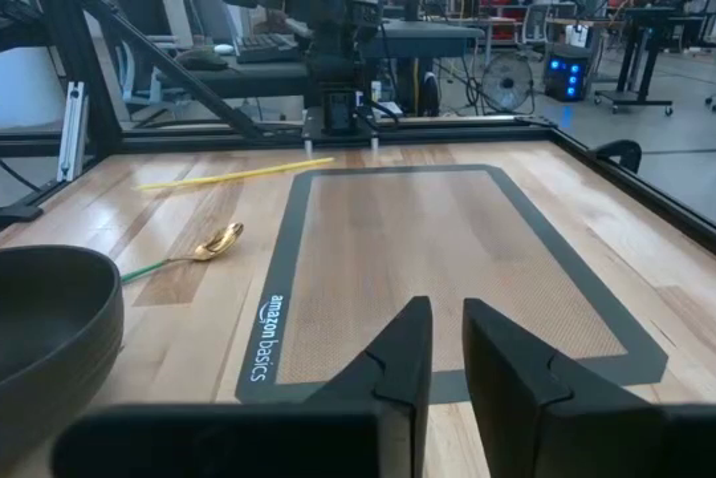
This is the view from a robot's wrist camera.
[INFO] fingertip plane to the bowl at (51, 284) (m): 0.149
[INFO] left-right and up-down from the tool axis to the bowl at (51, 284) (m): left 0.239; down 0.065
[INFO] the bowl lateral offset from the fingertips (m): left 0.239
